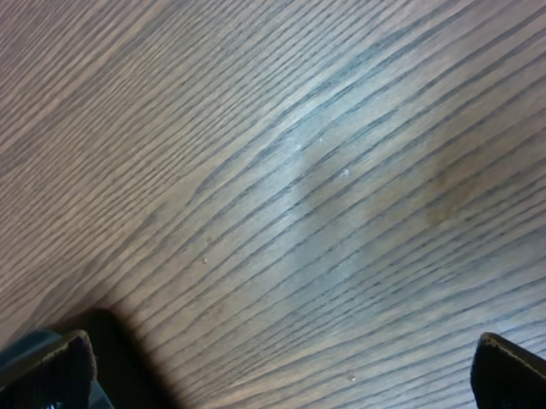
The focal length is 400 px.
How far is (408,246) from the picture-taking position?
201 mm

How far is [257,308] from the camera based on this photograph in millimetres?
233

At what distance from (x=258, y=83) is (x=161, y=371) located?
0.640ft

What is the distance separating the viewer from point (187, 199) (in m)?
0.233

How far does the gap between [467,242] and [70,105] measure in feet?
0.786

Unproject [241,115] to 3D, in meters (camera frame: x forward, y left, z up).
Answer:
(0.214, 0.017, 0.048)

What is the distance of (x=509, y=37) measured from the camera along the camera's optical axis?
171mm

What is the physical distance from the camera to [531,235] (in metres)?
0.183

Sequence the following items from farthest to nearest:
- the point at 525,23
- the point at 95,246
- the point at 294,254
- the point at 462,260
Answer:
the point at 95,246 → the point at 294,254 → the point at 462,260 → the point at 525,23

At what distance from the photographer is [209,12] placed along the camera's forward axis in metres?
0.208

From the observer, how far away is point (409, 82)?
0.187 m

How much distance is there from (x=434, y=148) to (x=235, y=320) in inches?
5.85

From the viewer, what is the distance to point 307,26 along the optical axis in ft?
0.641

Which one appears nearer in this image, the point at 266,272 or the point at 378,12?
the point at 378,12

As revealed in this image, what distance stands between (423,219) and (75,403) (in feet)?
0.543

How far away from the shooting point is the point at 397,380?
21.6 cm

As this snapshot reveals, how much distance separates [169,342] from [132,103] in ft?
0.497

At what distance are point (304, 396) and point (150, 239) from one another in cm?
13.3

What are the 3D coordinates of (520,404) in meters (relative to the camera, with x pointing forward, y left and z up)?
(0.075, -0.048, -0.039)

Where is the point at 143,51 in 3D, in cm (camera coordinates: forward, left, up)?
(22.4, 7.2, 8.6)

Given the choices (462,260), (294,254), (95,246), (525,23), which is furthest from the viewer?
(95,246)

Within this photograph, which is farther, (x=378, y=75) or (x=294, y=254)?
(x=294, y=254)

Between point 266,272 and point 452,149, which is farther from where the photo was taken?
point 266,272
